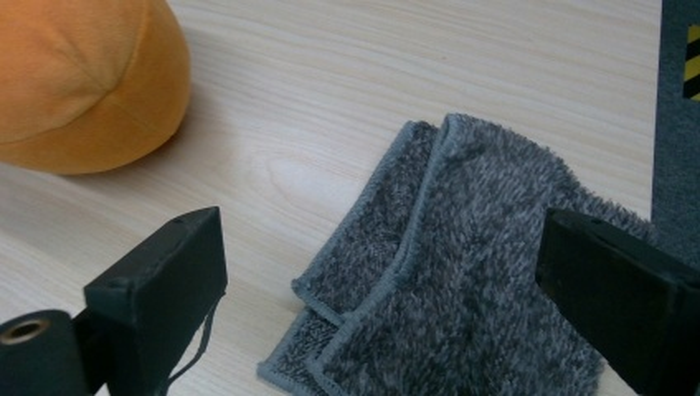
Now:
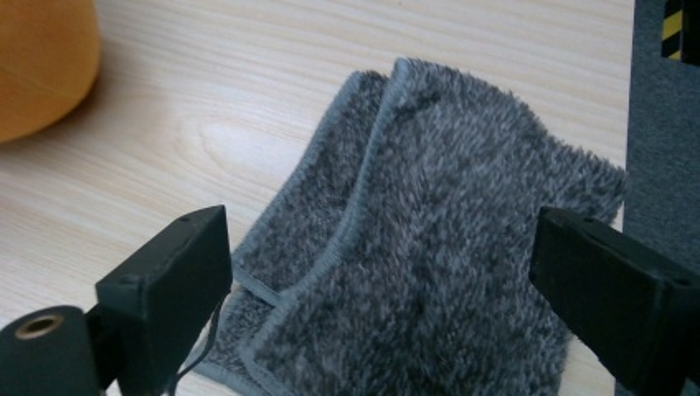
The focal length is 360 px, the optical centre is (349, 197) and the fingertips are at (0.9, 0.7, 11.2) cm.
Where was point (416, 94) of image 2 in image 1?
[465, 147]
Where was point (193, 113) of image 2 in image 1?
[262, 149]
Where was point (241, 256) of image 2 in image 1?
[308, 280]
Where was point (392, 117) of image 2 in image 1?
[443, 166]
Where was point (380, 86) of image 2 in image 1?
[430, 135]
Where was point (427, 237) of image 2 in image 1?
[475, 273]
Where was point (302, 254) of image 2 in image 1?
[361, 281]
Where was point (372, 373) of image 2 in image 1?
[428, 390]
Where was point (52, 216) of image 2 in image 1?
[140, 235]
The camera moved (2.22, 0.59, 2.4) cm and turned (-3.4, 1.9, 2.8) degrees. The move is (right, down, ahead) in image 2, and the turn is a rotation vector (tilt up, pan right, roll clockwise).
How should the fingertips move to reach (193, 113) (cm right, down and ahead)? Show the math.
Match in image 1: (262, 149)
Lens distortion: small
Without the rotation = (262, 149) rotated by (3.4, -1.9, -2.8) degrees = (246, 131)
Parallax in x = 246 − 193 = 53 px
Pixels from centre = 246 − 349 = -103 px
Depth = (focal length × move right − pixels from centre × move ahead) ÷ parallax = (360 × 2.22 − (-103) × 2.4) ÷ 53 = (799.2 − (-247.2)) ÷ 53 = 1046.4 ÷ 53 = 19.7 cm
Right of the camera = (x − centre x) × depth ÷ focal length = (193 − 349) × 19.7 ÷ 360 = -8.5 cm
Down from the camera = (y − centre y) × depth ÷ focal length = (113 − 197) × 19.7 ÷ 360 = -4.6 cm
Offset = (right, down, depth) − fingertips = (-8.5, -4.6, 19.7) − (0.9, 0.7, 11.2) = (-9.4, -5.3, 8.5) cm
Would closing now pinch that exact spot? no
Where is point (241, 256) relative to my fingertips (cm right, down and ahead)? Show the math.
Match in image 1: (308, 280)
Lens distortion: small
Without the rotation = (308, 280) rotated by (3.4, -1.9, -2.8) degrees = (300, 260)
Parallax in x = 300 − 241 = 59 px
Pixels from centre = 300 − 349 = -49 px
Depth = (focal length × move right − pixels from centre × move ahead) ÷ parallax = (360 × 2.22 − (-49) × 2.4) ÷ 59 = (799.2 − (-117.6)) ÷ 59 = 916.8 ÷ 59 = 15.5 cm
Right of the camera = (x − centre x) × depth ÷ focal length = (241 − 349) × 15.5 ÷ 360 = -4.7 cm
Down from the camera = (y − centre y) × depth ÷ focal length = (256 − 197) × 15.5 ÷ 360 = 2.5 cm
Offset = (right, down, depth) − fingertips = (-4.7, 2.5, 15.5) − (0.9, 0.7, 11.2) = (-5.6, 1.8, 4.3) cm
Would closing now pinch that exact spot? no
